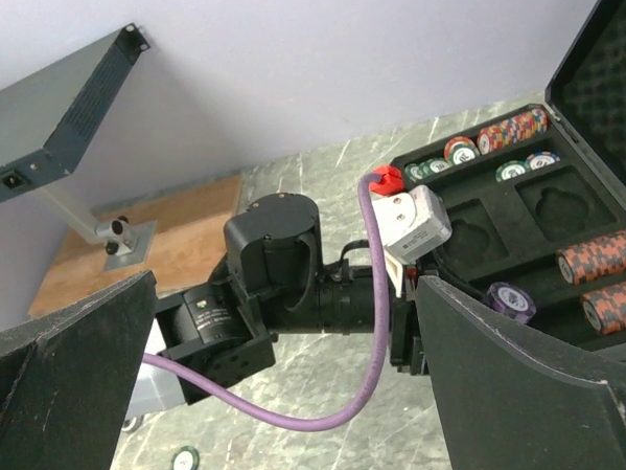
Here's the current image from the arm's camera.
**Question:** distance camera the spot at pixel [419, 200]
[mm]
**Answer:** 309

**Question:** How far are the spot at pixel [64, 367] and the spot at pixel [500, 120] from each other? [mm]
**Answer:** 602

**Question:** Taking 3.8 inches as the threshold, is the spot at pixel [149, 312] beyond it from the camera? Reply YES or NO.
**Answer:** YES

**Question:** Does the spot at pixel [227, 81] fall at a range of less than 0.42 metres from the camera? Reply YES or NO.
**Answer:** NO

